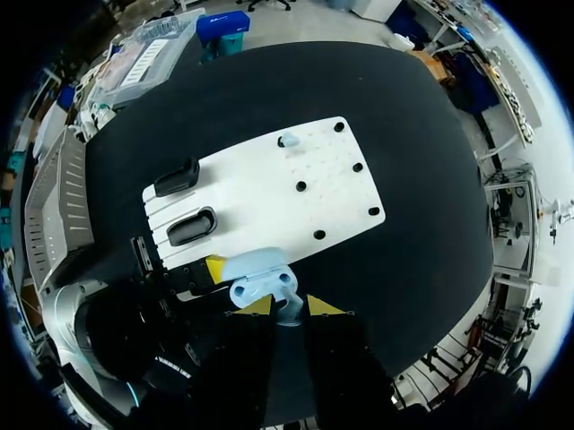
Question: Work out how far the spot at (164, 164) is from the camera's viewpoint. Use centimetres. Digits only.
Answer: 21

Question: Work out how far the spot at (212, 287) is from the camera's viewpoint. Use centimetres. Digits only.
Answer: 13

Question: Work out how far the spot at (190, 198) is from the camera's viewpoint. Use centimetres. Digits only.
Answer: 21

Question: Work out how far the spot at (383, 183) is from the camera's viewpoint. Use centimetres. Digits only.
Answer: 24

